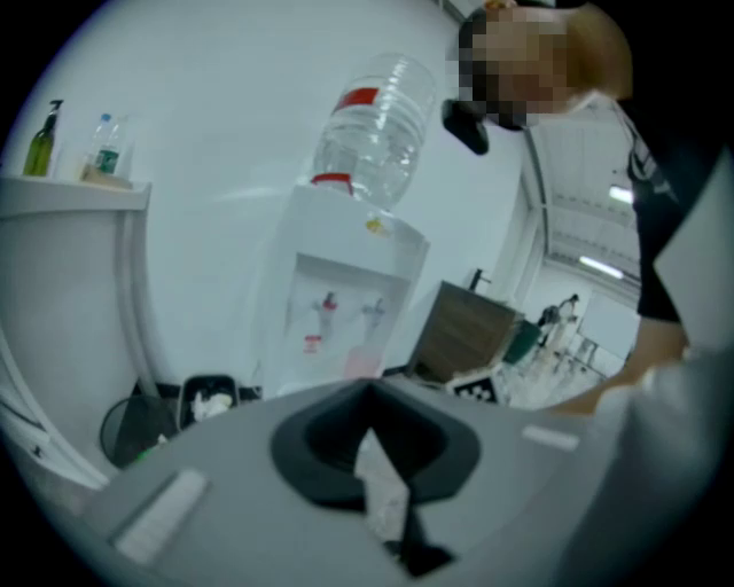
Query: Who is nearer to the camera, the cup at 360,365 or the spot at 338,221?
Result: the spot at 338,221
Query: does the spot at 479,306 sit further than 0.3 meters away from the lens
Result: yes
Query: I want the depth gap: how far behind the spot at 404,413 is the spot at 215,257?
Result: 0.320 meters
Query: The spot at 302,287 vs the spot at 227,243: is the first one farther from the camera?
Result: no
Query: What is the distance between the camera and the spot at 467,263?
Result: 1.115 meters
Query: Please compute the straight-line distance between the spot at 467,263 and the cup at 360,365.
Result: 1.074 meters
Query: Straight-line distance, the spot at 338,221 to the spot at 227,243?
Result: 0.399 meters
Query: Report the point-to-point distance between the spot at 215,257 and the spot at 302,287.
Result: 0.363 meters
